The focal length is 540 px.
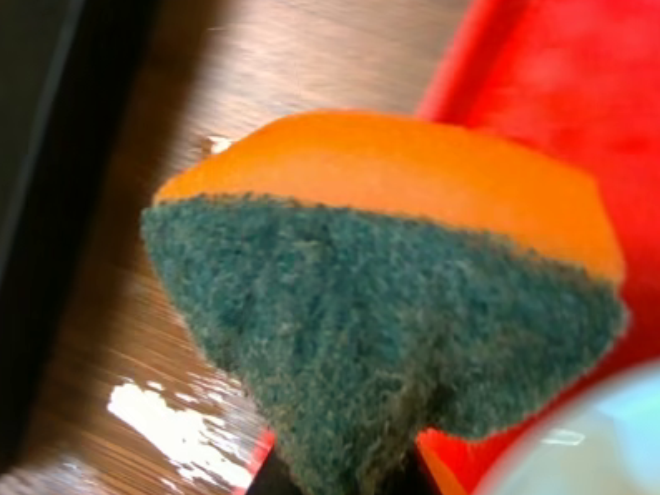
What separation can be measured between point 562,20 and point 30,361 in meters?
0.214

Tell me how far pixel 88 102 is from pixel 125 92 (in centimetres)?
2.1

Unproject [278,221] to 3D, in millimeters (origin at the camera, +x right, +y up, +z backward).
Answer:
(-6, 3, -68)

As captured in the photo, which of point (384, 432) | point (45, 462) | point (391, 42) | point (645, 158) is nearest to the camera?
point (384, 432)

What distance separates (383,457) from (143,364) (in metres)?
0.157

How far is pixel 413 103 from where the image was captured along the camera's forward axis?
172 millimetres

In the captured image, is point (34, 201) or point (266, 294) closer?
point (266, 294)

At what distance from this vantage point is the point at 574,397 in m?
0.160

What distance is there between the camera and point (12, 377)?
0.193m

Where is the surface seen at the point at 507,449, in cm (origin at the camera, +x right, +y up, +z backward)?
(5.6, -6.3, -16.6)

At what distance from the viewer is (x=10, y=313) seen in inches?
7.02

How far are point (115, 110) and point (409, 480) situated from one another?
171 millimetres

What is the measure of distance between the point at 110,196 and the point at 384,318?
6.49 inches

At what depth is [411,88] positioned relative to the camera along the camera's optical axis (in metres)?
0.172

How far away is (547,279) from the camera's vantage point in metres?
0.066

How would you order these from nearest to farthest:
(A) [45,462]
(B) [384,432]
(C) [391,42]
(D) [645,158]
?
(B) [384,432], (D) [645,158], (C) [391,42], (A) [45,462]

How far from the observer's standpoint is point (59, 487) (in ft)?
0.704

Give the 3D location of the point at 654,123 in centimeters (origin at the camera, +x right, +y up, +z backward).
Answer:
(9.4, 3.6, -15.2)

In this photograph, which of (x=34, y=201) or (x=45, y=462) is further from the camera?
(x=45, y=462)

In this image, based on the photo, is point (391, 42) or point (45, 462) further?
point (45, 462)

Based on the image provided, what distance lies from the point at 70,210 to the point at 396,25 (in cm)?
12.6

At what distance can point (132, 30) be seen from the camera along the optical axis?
184 millimetres

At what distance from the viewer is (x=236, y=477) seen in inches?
7.63
